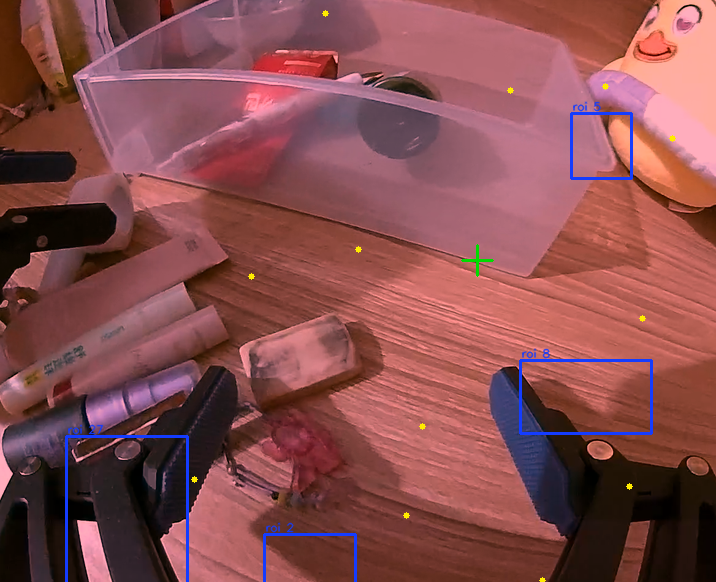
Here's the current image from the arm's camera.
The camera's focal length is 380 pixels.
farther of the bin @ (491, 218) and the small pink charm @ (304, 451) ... the bin
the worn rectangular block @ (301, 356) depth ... 13.0 cm
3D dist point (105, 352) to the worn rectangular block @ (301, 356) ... 8.0 cm
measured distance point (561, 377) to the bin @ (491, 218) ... 7.2 cm
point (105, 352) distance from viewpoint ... 12.3 cm
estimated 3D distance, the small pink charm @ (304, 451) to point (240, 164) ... 12.9 cm
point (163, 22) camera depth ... 17.8 cm
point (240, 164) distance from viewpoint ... 16.7 cm
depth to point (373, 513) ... 11.0 cm
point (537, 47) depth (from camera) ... 19.5 cm
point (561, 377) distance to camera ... 13.7 cm
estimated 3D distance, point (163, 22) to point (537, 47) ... 25.0 cm
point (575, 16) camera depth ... 22.7 cm
